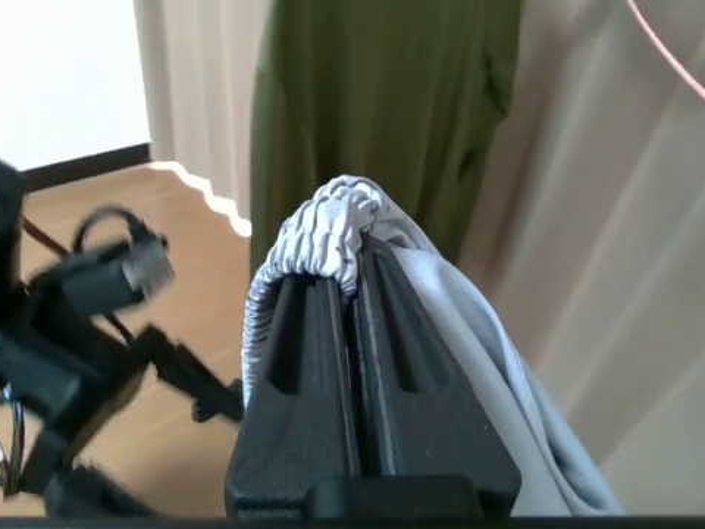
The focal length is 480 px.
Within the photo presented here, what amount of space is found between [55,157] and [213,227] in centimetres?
80.1

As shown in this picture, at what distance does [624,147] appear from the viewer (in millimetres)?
614

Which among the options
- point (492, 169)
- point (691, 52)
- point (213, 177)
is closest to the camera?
point (691, 52)

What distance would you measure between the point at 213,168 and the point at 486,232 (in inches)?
31.40

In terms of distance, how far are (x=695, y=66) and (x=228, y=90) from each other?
2.775 feet

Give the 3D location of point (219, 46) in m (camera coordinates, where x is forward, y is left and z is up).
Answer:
(1.000, 0.288, 0.472)

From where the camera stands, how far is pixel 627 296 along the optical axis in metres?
0.70

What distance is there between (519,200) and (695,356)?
31.2 cm

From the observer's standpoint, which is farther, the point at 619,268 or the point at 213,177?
the point at 213,177

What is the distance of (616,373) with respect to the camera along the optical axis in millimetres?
774

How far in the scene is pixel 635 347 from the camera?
73.3 cm

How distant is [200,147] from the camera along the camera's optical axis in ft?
4.15

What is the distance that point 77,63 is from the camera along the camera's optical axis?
1.56 meters

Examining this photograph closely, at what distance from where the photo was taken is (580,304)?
75.6cm

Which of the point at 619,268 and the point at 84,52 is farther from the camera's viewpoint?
the point at 84,52

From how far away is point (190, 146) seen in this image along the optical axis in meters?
1.29

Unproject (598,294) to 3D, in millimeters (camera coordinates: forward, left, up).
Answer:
(729, -357, -44)

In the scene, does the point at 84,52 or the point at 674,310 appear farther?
the point at 84,52

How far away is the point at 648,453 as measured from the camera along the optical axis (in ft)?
2.62

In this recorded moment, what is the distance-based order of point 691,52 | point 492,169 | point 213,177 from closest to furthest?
point 691,52 < point 492,169 < point 213,177

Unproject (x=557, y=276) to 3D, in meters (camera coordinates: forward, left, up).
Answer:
(0.759, -0.311, -0.019)

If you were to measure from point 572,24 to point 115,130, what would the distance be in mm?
1660

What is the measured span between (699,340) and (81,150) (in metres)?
1.93
